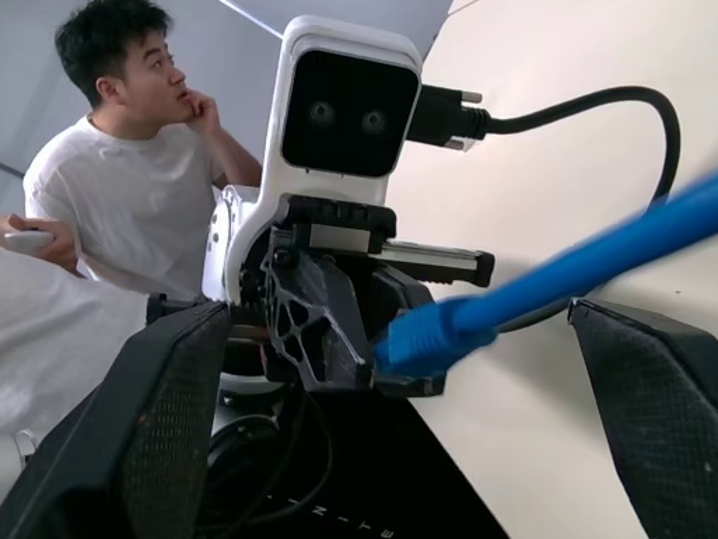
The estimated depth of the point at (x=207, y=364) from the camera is 8.9 cm.
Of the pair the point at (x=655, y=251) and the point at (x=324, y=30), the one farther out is the point at (x=324, y=30).
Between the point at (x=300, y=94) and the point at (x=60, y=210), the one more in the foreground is the point at (x=300, y=94).
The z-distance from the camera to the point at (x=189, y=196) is 97.9 cm.
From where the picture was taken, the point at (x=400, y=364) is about 9.7 cm away.
